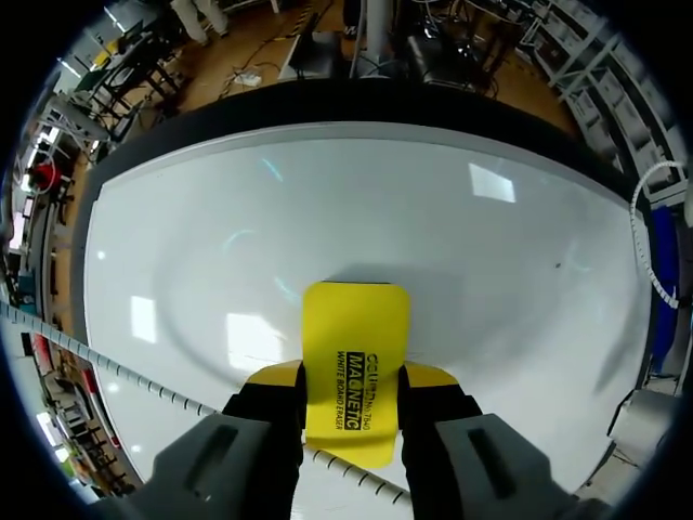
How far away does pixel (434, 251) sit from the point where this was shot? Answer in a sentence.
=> The depth of pixel (434, 251) is 12.9 cm.
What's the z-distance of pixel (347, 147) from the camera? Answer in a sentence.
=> The z-distance from the camera to pixel (347, 147) is 13.6 cm.
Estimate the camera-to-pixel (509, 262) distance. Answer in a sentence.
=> Along the camera's viewing axis, pixel (509, 262) is 12.6 cm out.
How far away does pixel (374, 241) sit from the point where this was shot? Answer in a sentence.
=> The camera is separated from pixel (374, 241) by 13.0 cm.
